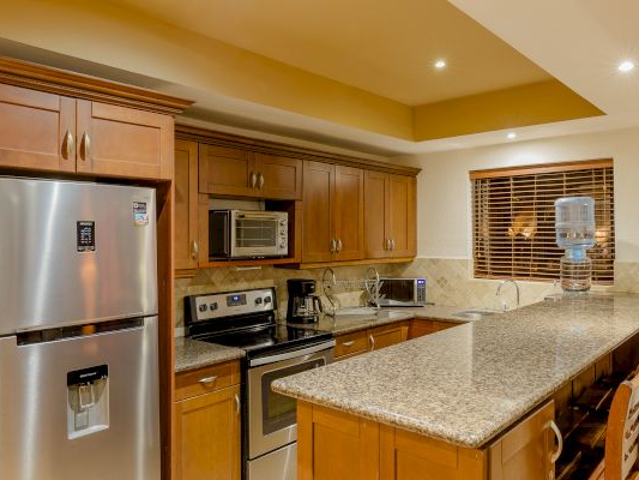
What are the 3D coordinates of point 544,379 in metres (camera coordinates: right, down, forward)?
(0.71, 0.44, 1.61)

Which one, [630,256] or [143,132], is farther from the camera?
[630,256]

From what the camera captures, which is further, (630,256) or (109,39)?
(630,256)

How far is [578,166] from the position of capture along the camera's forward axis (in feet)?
12.9

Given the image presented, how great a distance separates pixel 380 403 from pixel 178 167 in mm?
1919

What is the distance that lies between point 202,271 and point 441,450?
232 cm

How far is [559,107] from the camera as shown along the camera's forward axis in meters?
3.46

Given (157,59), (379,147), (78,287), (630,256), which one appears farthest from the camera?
(379,147)

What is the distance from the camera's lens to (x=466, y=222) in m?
4.54

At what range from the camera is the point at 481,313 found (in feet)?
13.8

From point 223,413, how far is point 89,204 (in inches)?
51.9

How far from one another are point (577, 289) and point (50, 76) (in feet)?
11.8

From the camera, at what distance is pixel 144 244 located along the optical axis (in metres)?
2.32

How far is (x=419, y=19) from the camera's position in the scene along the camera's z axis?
250 cm

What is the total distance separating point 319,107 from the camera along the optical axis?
3324 mm

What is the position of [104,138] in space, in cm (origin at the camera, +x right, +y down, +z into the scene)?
(-92, -44, 219)

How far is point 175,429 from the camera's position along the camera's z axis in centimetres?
251

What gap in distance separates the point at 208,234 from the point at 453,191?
2457 millimetres

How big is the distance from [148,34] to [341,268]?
2.52 meters

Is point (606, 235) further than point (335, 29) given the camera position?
Yes

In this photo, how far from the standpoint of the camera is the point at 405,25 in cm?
258

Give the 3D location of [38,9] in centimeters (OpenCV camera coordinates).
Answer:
(-114, -94, 207)

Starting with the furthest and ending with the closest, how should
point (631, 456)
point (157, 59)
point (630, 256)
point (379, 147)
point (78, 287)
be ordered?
point (379, 147), point (630, 256), point (157, 59), point (78, 287), point (631, 456)
